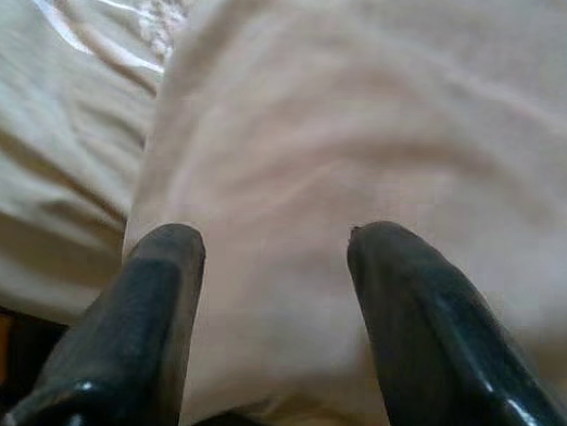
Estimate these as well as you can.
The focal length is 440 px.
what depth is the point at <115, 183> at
0.224 m
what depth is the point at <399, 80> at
0.133 m
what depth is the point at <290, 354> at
0.124 m
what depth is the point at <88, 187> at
0.224 m
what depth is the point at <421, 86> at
0.131 m
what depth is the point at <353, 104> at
0.137 m
